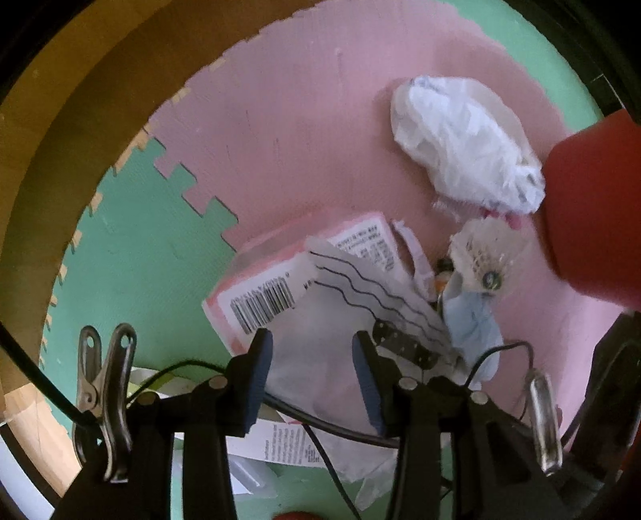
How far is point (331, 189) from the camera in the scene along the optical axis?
18.6 cm

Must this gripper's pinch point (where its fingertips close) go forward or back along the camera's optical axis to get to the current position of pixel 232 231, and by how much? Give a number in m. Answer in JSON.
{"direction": "forward", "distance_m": 0.057}

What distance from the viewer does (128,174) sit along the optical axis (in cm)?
18.7

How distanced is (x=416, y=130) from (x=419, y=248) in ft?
0.304

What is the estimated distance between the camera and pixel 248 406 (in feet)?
0.219

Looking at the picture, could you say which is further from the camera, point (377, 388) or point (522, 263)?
point (522, 263)

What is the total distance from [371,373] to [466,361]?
12.8 centimetres

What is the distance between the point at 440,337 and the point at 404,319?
0.043 m

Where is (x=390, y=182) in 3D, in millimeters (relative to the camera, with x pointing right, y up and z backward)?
(65, 74, -185)

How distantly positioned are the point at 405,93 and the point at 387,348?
7.36 inches

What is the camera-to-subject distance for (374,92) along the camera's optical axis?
0.181m

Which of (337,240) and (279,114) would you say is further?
(279,114)

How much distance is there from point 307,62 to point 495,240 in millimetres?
237

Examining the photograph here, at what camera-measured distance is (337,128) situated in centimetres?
18.3

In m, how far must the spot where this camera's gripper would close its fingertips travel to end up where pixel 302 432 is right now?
0.083

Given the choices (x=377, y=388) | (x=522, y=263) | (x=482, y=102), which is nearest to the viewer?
(x=377, y=388)

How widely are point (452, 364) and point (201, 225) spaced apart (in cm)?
22.7

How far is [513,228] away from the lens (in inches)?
7.03

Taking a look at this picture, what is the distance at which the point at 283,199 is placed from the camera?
18.6 centimetres

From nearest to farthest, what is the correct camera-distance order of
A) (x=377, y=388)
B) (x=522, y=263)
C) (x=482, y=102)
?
(x=377, y=388) < (x=522, y=263) < (x=482, y=102)

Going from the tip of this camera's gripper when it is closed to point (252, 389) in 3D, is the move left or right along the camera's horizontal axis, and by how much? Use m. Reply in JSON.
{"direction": "left", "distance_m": 0.019}

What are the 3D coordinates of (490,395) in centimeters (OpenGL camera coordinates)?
(19.8, -13.5, -19.2)

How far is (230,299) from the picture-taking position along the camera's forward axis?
0.374 ft

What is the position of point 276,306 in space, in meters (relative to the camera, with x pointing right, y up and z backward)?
(-0.017, -0.016, -0.116)

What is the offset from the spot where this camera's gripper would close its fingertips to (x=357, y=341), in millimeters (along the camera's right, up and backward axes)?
(20, 6, 32)

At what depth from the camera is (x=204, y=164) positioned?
0.609ft
